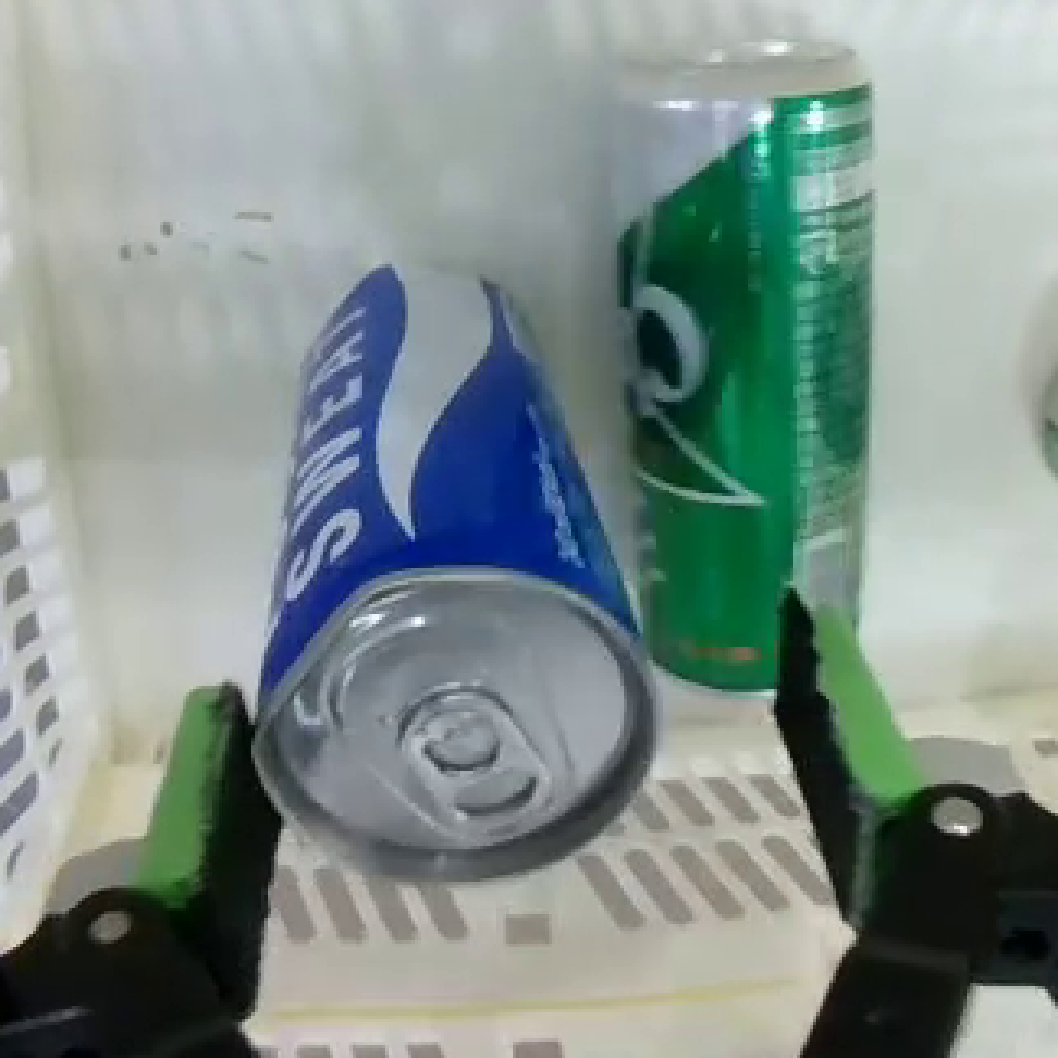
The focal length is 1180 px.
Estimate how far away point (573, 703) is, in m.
0.14
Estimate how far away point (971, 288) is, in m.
0.27
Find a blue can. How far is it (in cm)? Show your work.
Position in the image: (435, 524)
Edges: (275, 573), (622, 573)
Size in pixels = 622 - 275 = 347 px
Real size: about 4.7 cm
Distance from the camera = focal length * real size / size in pixels = 1180 * 4.7 / 347 = 16.0 cm
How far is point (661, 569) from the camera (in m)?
0.24
